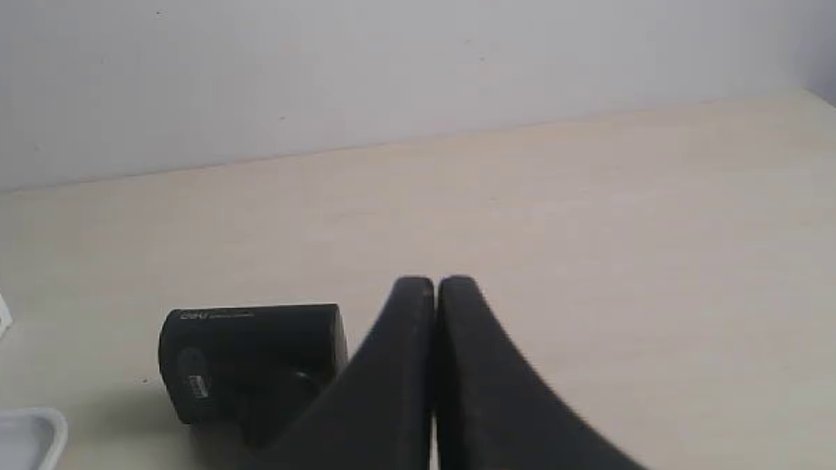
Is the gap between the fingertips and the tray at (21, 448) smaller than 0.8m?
Yes.
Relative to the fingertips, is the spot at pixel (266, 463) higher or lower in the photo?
Lower.
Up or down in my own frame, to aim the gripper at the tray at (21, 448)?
Down.
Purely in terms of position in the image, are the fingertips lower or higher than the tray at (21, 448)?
Higher.
